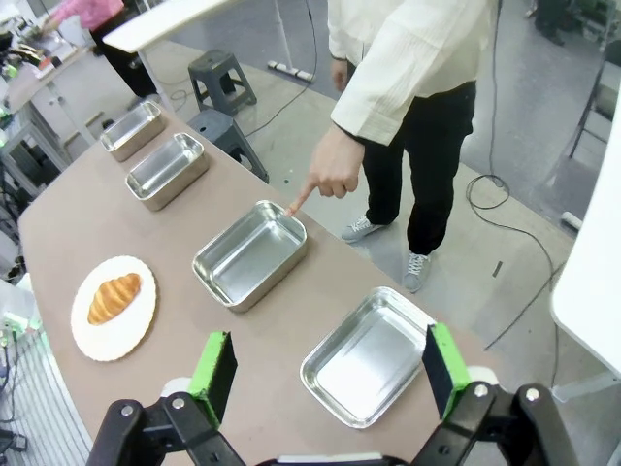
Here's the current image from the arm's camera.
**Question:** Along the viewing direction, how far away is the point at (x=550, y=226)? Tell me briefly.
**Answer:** Roughly 1.48 m from the viewpoint.

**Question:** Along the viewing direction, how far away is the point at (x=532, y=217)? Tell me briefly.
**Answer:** Roughly 1.52 m from the viewpoint.

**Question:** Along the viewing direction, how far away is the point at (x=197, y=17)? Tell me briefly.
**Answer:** Roughly 1.42 m from the viewpoint.

